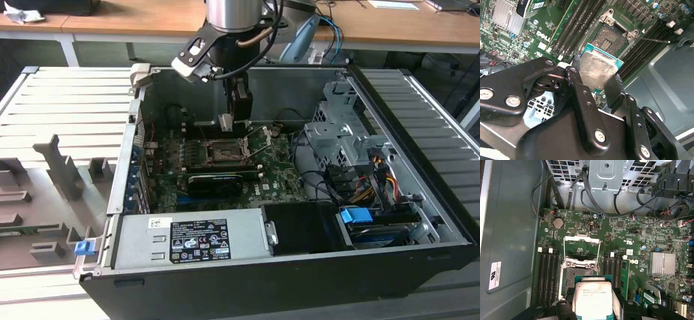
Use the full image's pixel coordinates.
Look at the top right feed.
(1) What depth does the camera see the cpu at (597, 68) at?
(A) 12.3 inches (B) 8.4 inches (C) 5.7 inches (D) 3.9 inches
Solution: C
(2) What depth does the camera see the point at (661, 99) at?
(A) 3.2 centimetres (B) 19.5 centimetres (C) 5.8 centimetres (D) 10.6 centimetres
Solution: B
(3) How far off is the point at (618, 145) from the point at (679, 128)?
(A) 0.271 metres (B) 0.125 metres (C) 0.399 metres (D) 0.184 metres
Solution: B
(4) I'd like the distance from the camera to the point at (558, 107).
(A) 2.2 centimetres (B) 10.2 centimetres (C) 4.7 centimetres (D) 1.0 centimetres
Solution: B
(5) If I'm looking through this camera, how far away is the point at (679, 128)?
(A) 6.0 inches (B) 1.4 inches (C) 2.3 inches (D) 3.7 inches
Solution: A
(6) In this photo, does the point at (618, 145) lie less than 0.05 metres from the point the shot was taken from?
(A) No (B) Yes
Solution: A
